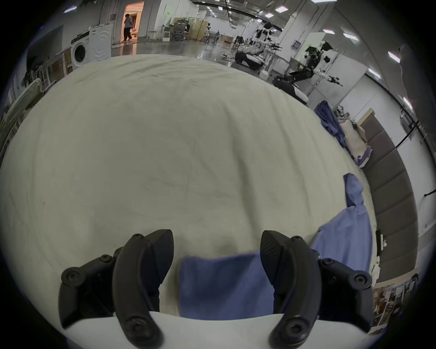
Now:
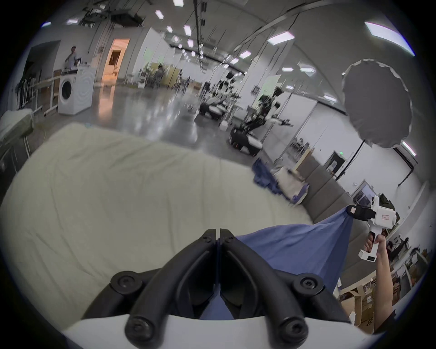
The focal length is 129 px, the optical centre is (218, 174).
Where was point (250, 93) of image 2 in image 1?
[290, 47]
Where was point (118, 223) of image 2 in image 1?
[114, 147]
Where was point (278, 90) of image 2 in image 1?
[327, 45]
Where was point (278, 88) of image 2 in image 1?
[327, 43]
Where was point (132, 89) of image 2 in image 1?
[156, 43]
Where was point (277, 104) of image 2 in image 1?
[327, 58]
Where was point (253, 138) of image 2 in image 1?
[299, 90]
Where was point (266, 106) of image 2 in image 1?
[314, 58]
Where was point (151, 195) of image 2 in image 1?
[195, 102]
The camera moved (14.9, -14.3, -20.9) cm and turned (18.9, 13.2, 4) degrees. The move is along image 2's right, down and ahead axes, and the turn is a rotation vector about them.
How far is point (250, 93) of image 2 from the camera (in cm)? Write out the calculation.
In image 1: (290, 47)
Lens distortion: too large to triangulate
Depth ≈ 488.9 cm
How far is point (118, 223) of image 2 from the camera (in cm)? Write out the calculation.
In image 1: (114, 147)
Lens distortion: too large to triangulate
Depth ≈ 31.2 cm
